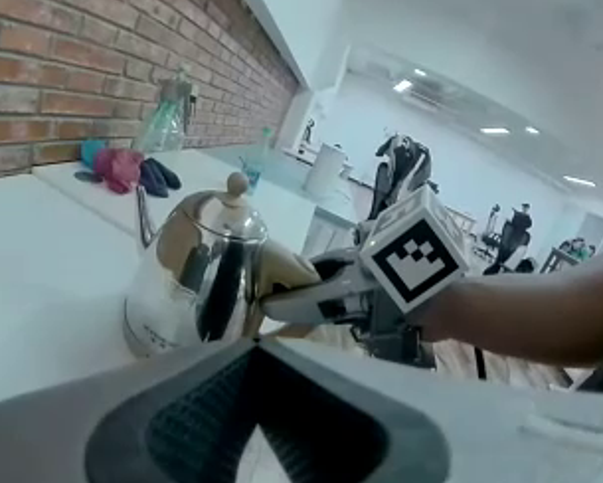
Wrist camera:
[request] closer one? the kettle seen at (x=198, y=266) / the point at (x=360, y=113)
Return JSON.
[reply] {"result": "kettle seen at (x=198, y=266)"}
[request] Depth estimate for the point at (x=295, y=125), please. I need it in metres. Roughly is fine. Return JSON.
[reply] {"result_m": 3.06}
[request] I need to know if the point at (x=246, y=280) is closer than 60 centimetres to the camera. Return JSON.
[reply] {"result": true}
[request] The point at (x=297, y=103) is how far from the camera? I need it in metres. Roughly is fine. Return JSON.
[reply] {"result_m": 2.99}
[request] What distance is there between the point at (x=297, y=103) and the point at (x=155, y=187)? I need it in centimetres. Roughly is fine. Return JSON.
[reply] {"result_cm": 273}
